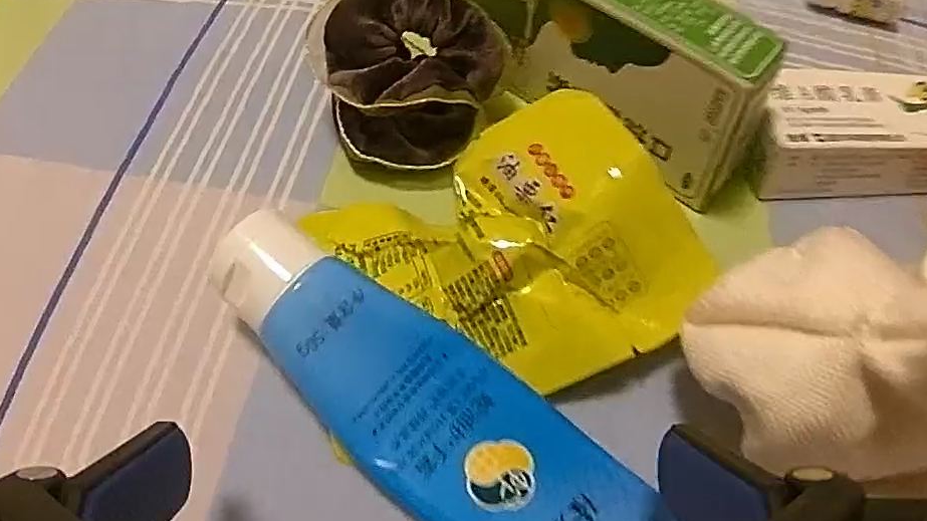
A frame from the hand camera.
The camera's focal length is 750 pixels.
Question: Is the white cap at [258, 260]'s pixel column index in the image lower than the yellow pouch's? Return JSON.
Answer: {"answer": "yes"}

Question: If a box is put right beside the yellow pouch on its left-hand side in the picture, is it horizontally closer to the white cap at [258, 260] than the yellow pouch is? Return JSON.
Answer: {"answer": "yes"}

